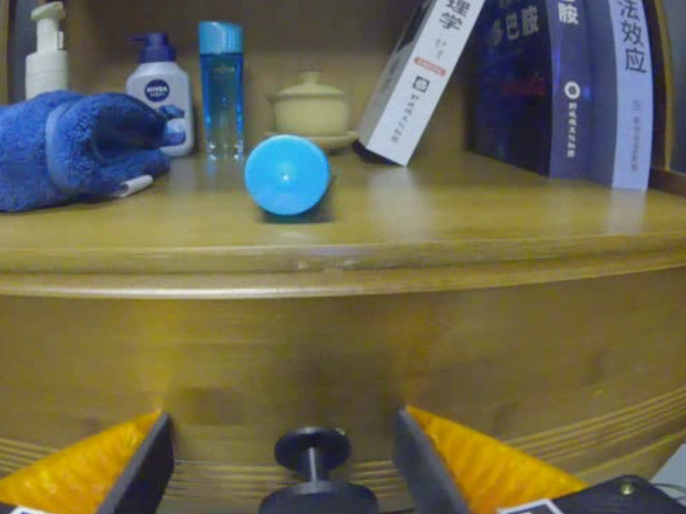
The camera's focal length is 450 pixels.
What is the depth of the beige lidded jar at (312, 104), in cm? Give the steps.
Real size ≈ 6.6 cm
Edges: (271, 104), (349, 104)
Apparent size = 349 - 271 = 78 px
Depth = focal length * real size / apparent size = 450 * 6.6 / 78 = 38.1 cm
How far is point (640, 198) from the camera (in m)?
0.206
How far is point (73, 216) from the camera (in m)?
0.183
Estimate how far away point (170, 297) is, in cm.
12.8
